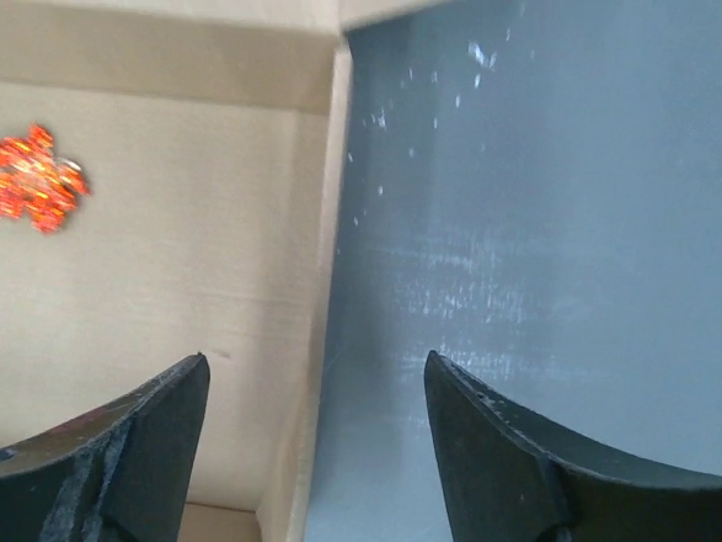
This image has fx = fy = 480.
**Gripper fingertips to the flower toy, straight line: at most 6 centimetres?**
No.

**I need the flower toy at the cardboard @ (198, 111). Do I move it left or right in the picture?**
Right.

